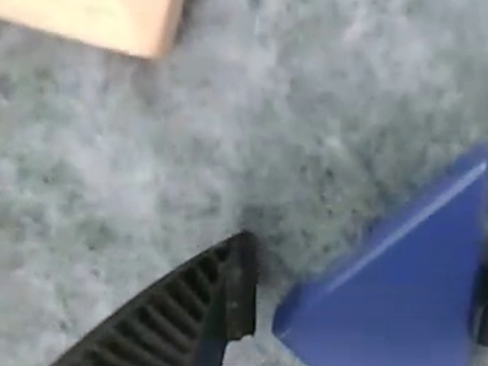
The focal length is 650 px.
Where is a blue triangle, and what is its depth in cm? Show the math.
Location: (381, 324)
Opposite edges: (288, 297), (471, 316)
Size in the image = sqrt((471 - 288)^2 + (316 - 297)^2) = 184 px
Actual size ≈ 3.2 cm
Distance from the camera = focal length * actual size / size in the image = 650 * 3.2 / 184 = 11.3 cm
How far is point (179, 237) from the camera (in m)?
0.117
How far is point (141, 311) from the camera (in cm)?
10.0
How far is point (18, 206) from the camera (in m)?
0.116
